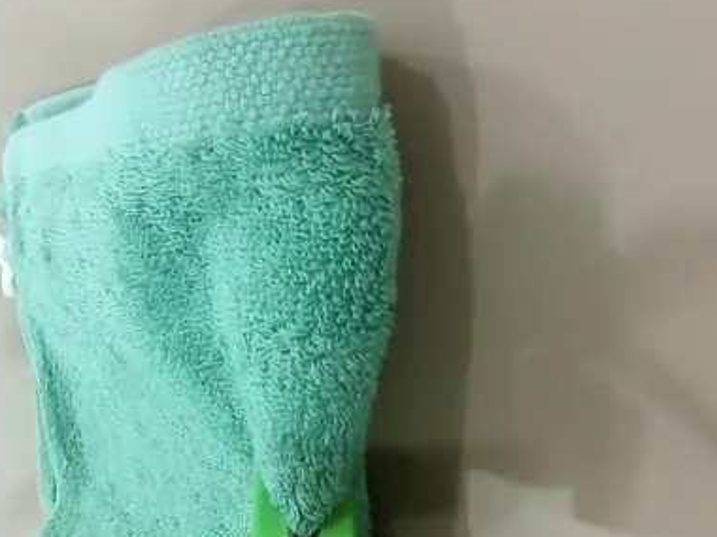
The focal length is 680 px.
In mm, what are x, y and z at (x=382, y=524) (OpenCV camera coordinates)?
(7, 68, 174)

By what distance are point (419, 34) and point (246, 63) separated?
0.134 feet

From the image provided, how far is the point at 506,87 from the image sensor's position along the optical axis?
0.132 m

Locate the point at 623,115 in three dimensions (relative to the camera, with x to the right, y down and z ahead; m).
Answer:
(0.050, -0.029, 0.120)

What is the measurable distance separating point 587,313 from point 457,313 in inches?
1.17

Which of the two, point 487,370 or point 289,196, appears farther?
point 487,370

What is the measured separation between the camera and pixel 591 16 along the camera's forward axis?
11.9 centimetres

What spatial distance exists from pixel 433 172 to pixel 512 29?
35 millimetres

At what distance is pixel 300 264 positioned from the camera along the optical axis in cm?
12.4

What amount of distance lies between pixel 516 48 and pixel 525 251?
41 millimetres

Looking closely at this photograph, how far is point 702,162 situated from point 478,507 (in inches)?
3.68

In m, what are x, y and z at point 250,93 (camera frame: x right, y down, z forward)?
(-0.019, -0.032, 0.121)

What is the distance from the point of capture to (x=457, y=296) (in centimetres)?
14.8

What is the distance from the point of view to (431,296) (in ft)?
0.500

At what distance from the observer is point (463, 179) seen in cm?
14.2

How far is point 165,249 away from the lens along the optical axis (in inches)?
5.96

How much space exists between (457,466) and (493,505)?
1.3cm

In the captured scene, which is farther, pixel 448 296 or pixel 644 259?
pixel 448 296

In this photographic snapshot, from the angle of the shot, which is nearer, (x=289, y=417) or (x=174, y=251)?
(x=289, y=417)

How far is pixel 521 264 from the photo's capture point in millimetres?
138

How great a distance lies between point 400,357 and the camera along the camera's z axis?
0.160 meters
